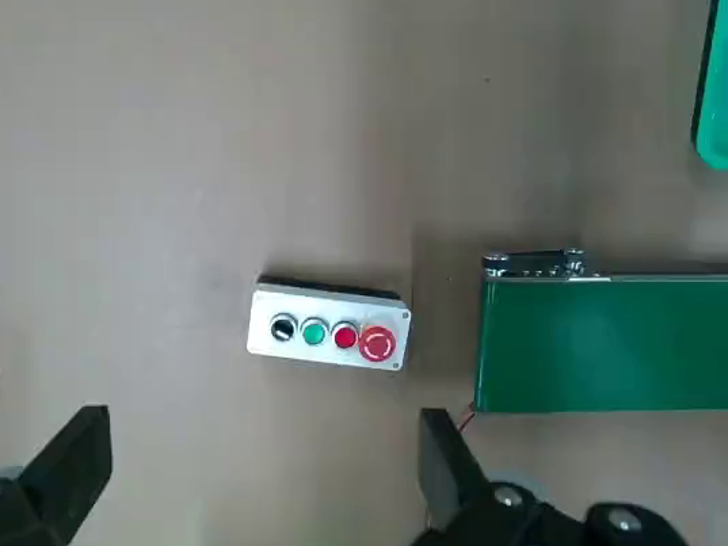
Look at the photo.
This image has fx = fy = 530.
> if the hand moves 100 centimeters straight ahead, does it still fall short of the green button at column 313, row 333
no
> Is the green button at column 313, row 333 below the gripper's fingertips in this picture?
no
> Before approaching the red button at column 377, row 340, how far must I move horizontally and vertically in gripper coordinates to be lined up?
3.4 inches to the right; 3.8 inches down
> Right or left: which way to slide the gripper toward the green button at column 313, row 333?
right
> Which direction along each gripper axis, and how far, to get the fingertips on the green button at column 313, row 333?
0.8 inches to the right; 3.6 inches down; 15.3 inches forward
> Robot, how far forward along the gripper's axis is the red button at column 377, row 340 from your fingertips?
15.1 inches
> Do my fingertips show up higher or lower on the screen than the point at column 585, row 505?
higher
